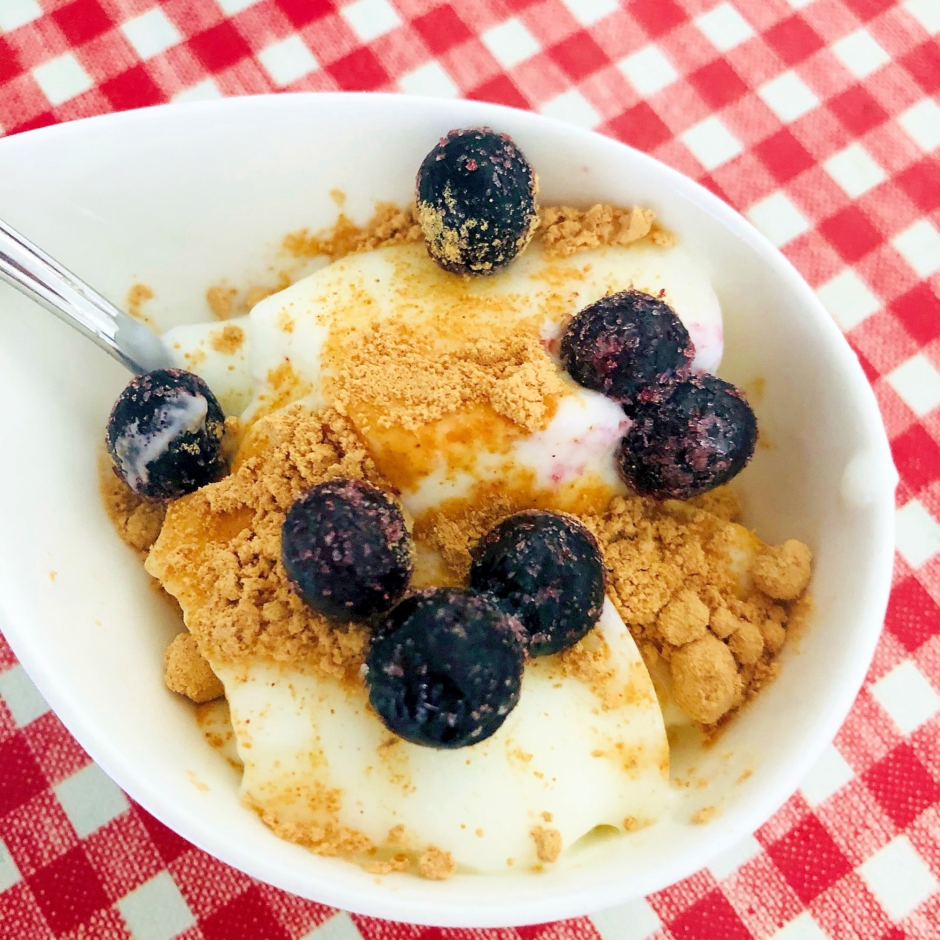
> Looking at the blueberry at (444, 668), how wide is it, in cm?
1.5
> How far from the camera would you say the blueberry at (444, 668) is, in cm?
11.9
